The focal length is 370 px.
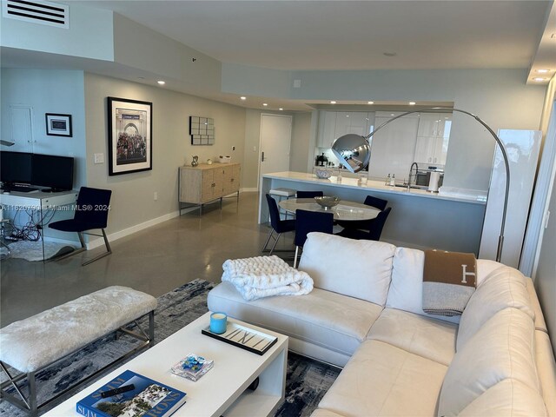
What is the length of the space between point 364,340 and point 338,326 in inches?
7.0

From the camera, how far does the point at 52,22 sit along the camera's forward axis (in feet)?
11.2

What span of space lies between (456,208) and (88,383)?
470 cm

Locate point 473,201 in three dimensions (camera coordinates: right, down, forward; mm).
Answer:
(2497, -83, 4719)

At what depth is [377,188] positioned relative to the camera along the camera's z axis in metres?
5.36

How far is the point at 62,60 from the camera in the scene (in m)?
3.81

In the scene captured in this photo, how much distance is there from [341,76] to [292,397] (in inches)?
194

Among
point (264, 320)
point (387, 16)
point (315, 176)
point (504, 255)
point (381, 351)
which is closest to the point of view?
point (381, 351)

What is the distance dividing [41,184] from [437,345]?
4.68m

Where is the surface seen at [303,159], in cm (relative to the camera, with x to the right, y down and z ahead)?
(65, -125, 938)

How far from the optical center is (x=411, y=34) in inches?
143

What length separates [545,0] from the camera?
2590 millimetres

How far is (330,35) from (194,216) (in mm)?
4111

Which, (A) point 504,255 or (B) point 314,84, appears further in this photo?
(B) point 314,84

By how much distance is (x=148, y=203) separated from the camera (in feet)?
19.3

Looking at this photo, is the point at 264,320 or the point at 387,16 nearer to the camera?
the point at 264,320

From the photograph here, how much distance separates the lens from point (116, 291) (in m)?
2.61

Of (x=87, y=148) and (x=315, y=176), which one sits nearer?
(x=87, y=148)

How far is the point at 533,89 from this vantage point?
476 cm

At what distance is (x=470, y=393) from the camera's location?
1.32m

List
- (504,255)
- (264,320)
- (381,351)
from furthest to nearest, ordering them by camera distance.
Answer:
(504,255) → (264,320) → (381,351)

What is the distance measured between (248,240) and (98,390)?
3.90 meters

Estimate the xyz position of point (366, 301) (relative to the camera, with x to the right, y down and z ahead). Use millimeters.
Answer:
(634, 671, 2648)
